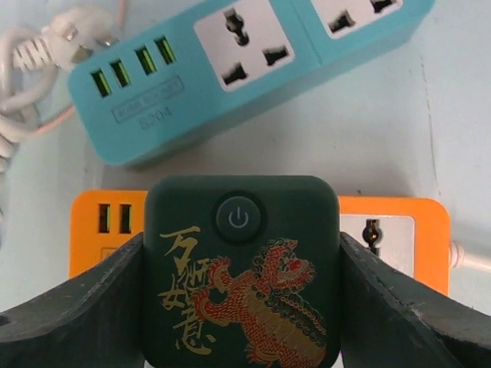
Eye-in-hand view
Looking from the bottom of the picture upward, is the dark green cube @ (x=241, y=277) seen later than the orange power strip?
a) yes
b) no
b) no
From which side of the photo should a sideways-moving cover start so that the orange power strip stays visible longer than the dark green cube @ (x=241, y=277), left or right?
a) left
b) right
b) right
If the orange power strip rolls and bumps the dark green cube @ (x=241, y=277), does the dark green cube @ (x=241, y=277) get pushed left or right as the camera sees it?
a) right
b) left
a) right
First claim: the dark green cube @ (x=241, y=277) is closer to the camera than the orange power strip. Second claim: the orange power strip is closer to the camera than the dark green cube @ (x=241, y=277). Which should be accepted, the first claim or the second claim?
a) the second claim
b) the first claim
b) the first claim
